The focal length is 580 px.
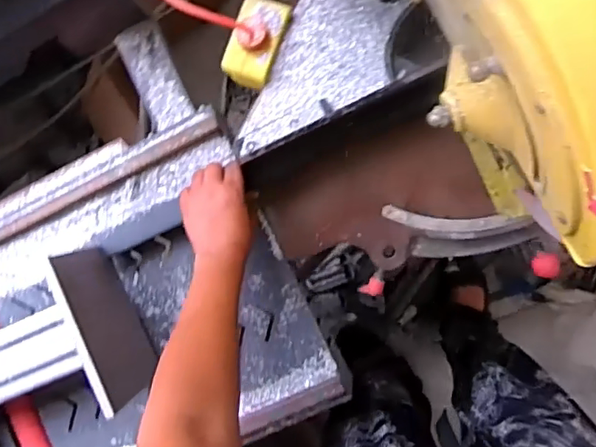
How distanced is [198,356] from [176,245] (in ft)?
0.884

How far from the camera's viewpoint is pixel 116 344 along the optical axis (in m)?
0.677

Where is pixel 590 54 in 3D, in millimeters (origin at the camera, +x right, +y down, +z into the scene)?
(179, -104, 369)

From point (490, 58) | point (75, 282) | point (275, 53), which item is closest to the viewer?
point (490, 58)

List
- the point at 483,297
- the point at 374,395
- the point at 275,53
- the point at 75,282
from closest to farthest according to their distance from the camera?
the point at 75,282
the point at 275,53
the point at 374,395
the point at 483,297

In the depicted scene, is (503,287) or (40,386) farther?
(503,287)

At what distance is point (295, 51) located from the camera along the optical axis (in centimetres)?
72.3

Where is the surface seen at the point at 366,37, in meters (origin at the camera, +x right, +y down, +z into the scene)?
(0.081, -0.221, 0.691)

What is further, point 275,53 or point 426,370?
point 426,370

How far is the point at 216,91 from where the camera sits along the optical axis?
136.0cm

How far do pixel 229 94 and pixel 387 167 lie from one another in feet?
2.443

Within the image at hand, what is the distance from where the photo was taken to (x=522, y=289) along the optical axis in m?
1.408

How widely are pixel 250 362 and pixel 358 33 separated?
17.09 inches

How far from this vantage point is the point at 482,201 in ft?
2.368

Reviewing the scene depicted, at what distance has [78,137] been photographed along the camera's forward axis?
1.469 m

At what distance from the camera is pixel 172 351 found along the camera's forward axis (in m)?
0.518

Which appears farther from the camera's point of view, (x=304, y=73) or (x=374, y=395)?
(x=374, y=395)

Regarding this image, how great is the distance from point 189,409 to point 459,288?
100.2 centimetres

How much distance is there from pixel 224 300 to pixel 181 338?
6.7cm

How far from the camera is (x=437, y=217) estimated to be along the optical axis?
722 mm

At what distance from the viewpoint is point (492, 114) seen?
1.676 feet

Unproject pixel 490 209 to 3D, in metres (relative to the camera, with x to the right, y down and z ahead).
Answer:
(0.228, -0.017, 0.718)

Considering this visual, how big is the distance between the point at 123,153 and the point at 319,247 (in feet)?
0.950
